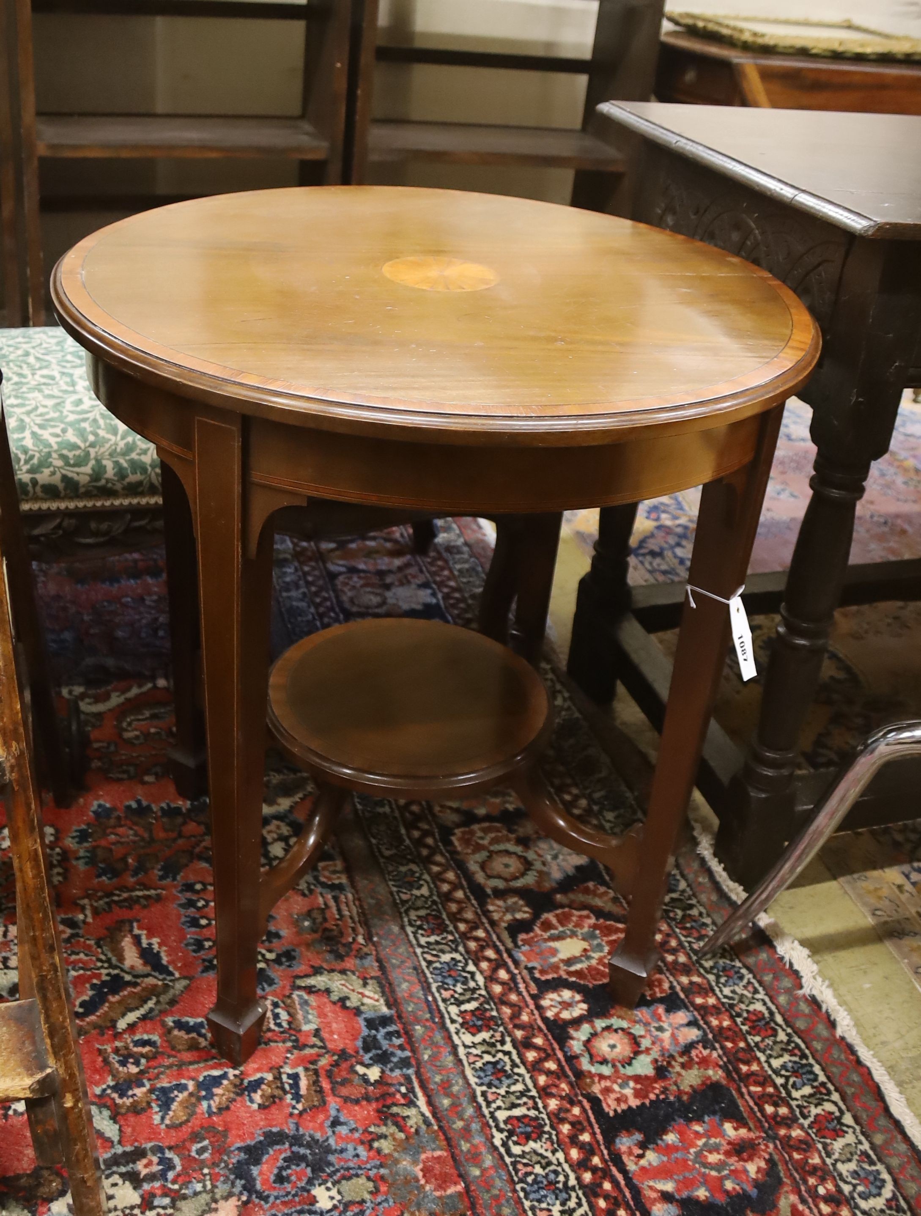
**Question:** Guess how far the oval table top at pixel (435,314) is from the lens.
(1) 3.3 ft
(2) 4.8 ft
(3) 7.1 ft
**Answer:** 2

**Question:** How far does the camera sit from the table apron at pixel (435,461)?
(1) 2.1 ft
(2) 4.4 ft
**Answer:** 2

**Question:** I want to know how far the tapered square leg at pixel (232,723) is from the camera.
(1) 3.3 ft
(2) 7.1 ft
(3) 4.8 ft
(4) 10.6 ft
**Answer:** 3

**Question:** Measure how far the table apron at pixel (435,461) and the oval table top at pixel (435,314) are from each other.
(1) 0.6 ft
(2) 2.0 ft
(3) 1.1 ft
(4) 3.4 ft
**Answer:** 1

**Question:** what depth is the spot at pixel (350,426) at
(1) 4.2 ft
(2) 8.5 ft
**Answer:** 1

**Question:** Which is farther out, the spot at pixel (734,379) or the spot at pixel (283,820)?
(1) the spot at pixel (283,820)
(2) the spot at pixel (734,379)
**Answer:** 1

